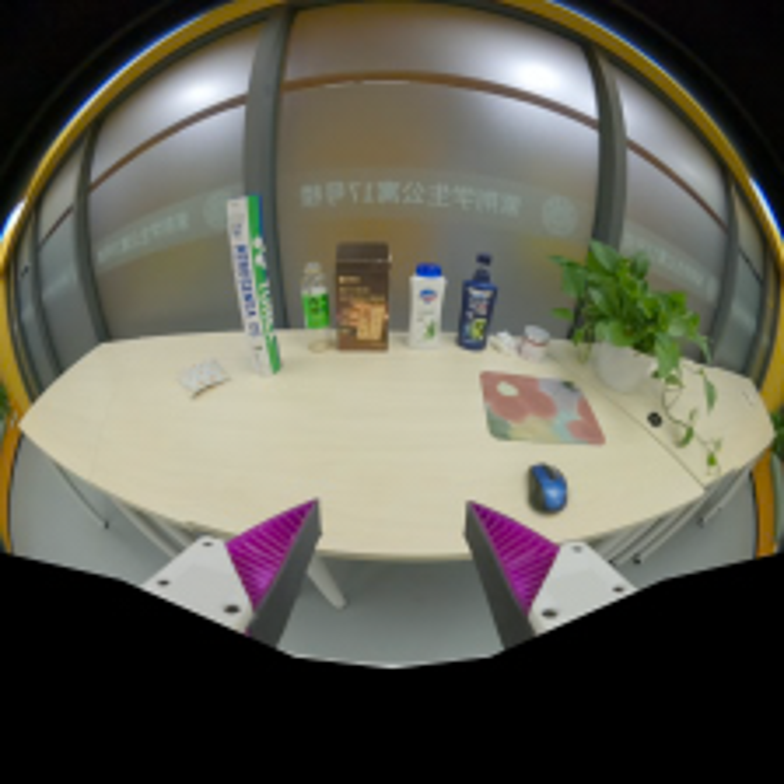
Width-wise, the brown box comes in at 10.6 cm.
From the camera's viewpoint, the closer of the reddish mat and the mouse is the mouse.
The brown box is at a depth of 63.9 cm.
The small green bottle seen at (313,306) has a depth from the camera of 65.2 cm.
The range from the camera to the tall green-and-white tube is 51.5 cm.
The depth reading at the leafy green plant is 51.3 cm.
